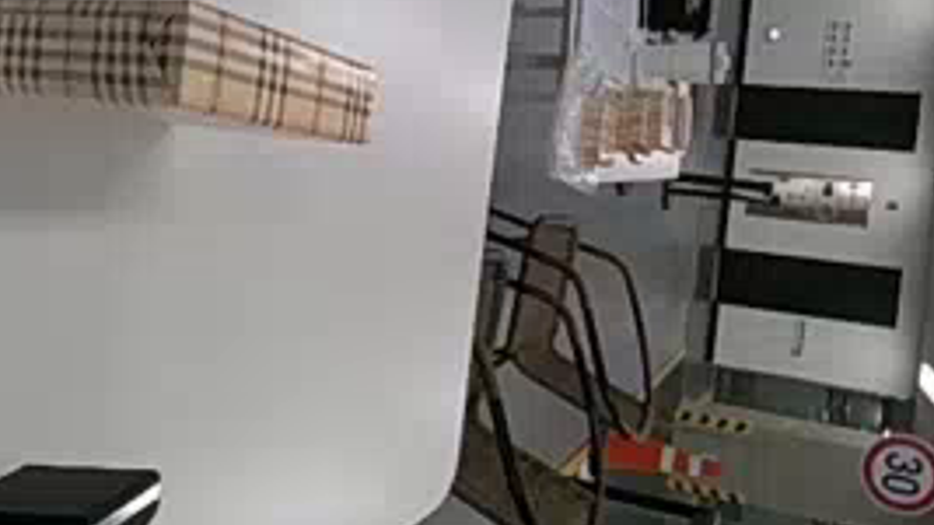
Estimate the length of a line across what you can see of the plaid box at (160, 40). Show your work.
Physical span ≈ 3.1 cm
Opposite edges: (150, 108), (166, 1)
Apparent span = √((166 − 150)² + (108 − 1)²) = 108 px
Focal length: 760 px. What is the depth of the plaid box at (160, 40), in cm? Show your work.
Distance = focal length × physical span / apparent span = 760 × 3.1 / 108 = 21.8 cm
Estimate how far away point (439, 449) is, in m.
0.652
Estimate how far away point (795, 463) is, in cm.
758.5
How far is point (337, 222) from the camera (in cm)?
48.6
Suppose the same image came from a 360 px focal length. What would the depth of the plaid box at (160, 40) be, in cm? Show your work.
Distance = focal length × physical span / apparent span = 360 × 3.1 / 108 = 10.3 cm
